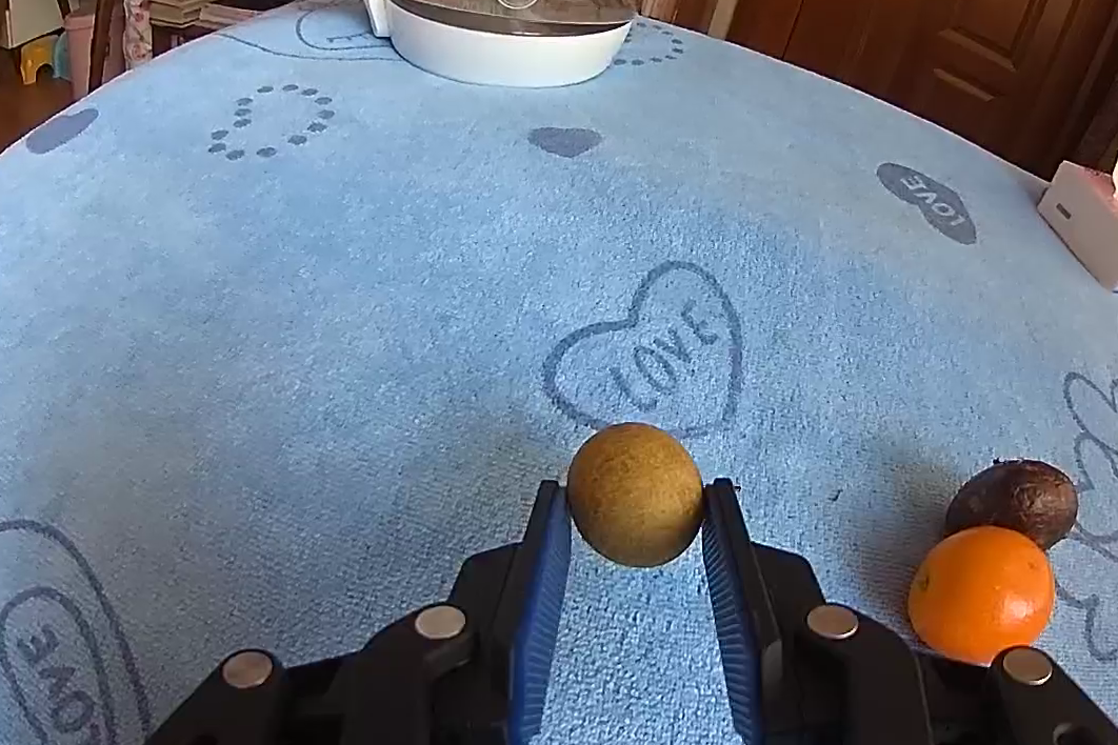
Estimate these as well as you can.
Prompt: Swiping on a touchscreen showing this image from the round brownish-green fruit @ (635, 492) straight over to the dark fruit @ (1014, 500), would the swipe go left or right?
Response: Right.

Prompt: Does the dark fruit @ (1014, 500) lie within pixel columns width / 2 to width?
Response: Yes.

